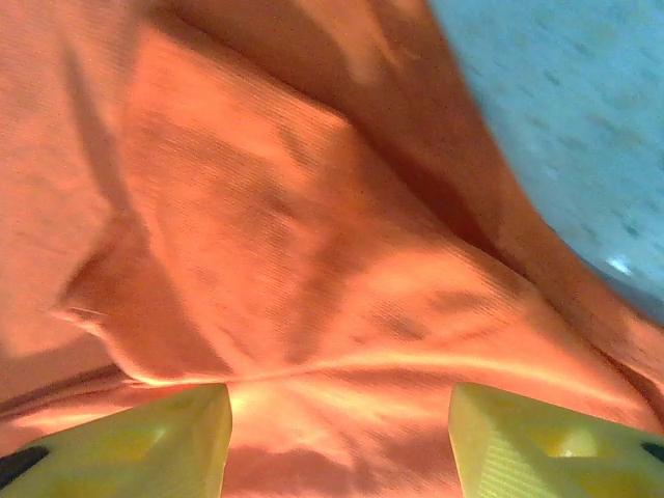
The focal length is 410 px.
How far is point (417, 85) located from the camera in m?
0.10

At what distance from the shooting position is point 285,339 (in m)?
0.15

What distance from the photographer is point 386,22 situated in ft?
0.33

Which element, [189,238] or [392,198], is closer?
[392,198]

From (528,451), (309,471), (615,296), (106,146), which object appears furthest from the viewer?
(309,471)

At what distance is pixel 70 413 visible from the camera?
25.8 centimetres

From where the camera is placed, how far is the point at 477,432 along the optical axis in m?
0.08

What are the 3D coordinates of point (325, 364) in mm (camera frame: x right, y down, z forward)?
(-3, 41, 149)

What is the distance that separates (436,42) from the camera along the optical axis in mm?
99

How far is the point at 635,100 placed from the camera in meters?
0.09

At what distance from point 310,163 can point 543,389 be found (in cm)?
9.8

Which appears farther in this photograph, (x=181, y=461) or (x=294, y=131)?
(x=294, y=131)

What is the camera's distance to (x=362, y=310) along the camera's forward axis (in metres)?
0.13

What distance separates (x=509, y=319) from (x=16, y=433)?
36.4cm

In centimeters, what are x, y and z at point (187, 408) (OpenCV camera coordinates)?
(-2.8, 3.0, 7.8)

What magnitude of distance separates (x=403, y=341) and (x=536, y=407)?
0.175 feet

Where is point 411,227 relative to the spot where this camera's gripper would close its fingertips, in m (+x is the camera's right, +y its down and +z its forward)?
(0.020, -0.042, 0.021)

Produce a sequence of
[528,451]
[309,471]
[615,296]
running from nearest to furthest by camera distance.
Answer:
[528,451] → [615,296] → [309,471]

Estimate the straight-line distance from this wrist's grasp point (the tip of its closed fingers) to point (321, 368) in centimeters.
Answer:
6.1

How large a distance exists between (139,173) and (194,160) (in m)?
0.03

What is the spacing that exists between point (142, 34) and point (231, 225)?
0.220 ft

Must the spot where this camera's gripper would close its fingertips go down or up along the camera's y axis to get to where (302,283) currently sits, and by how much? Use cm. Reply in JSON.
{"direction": "up", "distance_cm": 2.4}

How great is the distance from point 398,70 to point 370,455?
0.480 ft

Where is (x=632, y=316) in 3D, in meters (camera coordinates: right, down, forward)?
(0.078, 0.017, 0.104)

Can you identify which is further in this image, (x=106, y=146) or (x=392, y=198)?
(x=106, y=146)

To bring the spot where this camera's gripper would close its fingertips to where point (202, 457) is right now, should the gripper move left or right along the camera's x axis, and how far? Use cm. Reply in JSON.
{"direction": "left", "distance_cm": 2.6}

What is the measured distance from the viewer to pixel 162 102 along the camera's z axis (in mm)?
133
